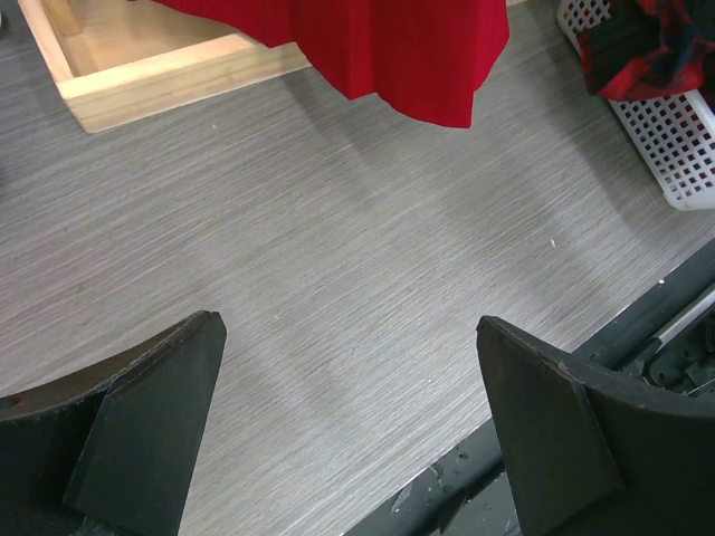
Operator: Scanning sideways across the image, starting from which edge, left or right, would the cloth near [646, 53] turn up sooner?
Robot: right
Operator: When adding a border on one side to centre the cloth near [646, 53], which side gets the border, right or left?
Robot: right
